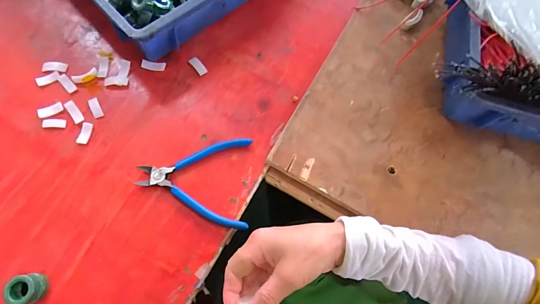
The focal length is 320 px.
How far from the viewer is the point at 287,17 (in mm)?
518

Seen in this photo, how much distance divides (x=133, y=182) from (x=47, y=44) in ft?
0.84

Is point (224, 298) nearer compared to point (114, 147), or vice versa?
point (224, 298)

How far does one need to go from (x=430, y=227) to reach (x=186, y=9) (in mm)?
413

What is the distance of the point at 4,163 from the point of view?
15.32 inches

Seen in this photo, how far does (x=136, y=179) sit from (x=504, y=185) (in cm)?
48.2

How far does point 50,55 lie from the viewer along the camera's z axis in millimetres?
452

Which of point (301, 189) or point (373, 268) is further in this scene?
point (301, 189)

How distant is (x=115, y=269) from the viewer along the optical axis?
1.192ft

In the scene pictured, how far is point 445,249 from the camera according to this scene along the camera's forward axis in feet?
1.07

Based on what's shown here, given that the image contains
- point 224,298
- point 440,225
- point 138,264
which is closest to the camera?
point 224,298

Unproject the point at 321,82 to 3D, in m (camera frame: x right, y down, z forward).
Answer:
(0.073, -0.100, 0.467)

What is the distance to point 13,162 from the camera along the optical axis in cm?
39.1

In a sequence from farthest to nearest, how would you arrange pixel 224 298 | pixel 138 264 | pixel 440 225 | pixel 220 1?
pixel 220 1, pixel 440 225, pixel 138 264, pixel 224 298

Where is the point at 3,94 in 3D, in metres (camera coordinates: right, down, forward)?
(-0.361, -0.078, 0.418)

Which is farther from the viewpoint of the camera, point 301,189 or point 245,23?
point 245,23

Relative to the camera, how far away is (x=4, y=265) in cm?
35.0

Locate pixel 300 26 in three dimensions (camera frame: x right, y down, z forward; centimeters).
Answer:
(4.7, -20.0, 51.3)

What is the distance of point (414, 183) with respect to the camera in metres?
0.43

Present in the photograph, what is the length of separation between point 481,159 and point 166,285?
17.37 inches

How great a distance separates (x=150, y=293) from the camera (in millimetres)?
361

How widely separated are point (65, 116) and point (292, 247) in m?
0.35

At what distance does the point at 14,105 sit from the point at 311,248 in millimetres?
427
